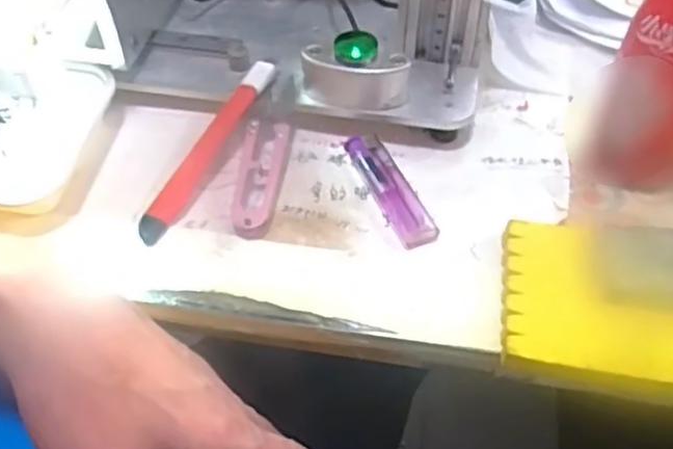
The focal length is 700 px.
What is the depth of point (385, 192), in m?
0.355
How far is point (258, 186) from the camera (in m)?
0.354
